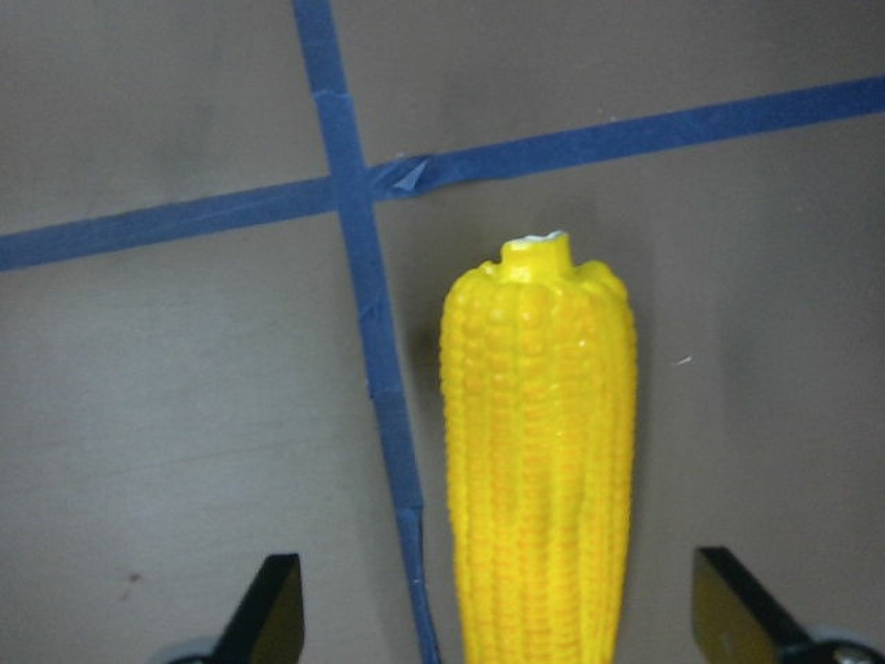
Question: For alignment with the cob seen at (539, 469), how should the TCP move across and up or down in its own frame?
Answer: About 11 millimeters right and 25 millimeters up.

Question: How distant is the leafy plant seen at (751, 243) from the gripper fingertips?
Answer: I don't see any leafy plant in this image.

